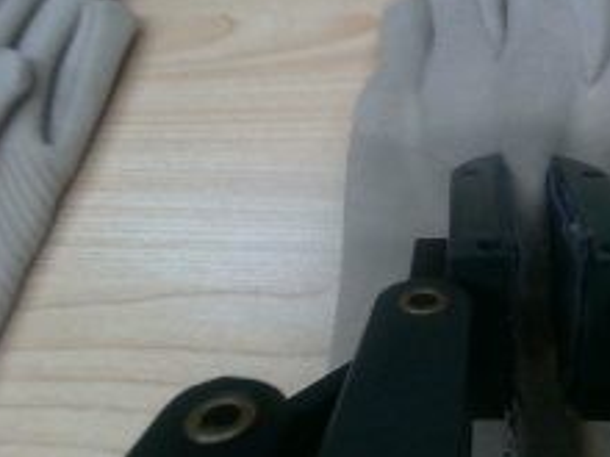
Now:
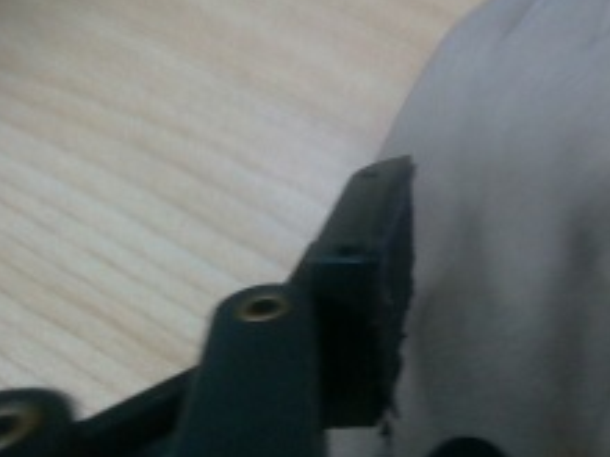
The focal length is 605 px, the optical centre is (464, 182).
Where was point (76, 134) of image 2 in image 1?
out of view
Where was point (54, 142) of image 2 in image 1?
out of view
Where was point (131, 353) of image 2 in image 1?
out of view
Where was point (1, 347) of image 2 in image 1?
out of view
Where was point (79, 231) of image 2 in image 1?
out of view
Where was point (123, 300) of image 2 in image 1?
out of view
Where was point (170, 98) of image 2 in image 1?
out of view
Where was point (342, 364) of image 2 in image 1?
on the gripper
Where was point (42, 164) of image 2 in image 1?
out of view
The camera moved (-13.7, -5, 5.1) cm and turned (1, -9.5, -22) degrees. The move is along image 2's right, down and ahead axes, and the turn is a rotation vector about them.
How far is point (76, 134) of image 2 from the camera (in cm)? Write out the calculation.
Same point in image 1: out of view, so can't triangulate
Depth ≈ 16.4 cm
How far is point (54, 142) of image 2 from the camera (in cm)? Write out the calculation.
Same point in image 1: out of view, so can't triangulate
Depth ≈ 16.2 cm
